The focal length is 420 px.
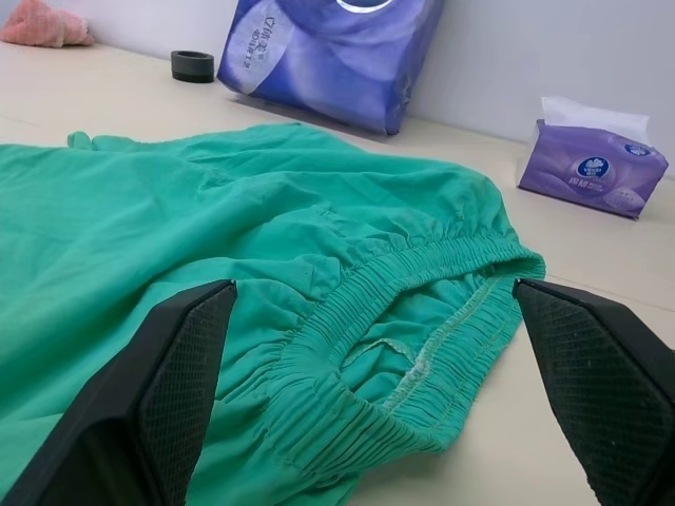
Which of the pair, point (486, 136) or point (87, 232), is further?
point (486, 136)

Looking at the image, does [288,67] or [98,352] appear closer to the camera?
[98,352]

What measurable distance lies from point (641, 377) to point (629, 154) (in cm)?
42.2

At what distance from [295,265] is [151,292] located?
0.07 m

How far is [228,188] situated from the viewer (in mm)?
266

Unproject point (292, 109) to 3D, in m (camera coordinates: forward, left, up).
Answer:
(0.555, 0.053, 0.192)

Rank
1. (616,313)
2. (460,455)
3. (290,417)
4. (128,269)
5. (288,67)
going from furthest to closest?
(288,67)
(128,269)
(460,455)
(290,417)
(616,313)

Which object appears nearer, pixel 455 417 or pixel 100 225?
pixel 455 417

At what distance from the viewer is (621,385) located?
6.6cm

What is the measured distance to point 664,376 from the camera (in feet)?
0.20

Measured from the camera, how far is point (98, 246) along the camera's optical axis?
0.721 ft

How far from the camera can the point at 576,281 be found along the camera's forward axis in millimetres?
292

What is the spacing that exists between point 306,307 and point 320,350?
0.078 feet

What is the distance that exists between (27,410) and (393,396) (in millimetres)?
138

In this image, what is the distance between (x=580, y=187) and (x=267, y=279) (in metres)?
0.37

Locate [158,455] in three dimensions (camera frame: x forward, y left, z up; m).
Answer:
(0.062, 0.026, -0.031)

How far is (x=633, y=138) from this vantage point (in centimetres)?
40.9

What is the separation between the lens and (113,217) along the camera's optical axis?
0.24m

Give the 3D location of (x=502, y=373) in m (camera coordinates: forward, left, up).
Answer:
(0.207, -0.085, -0.061)

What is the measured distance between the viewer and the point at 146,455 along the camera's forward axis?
60mm

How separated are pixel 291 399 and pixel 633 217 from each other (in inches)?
17.02

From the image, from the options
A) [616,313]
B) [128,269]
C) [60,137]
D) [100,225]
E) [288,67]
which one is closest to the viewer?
[616,313]

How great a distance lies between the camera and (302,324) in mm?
192
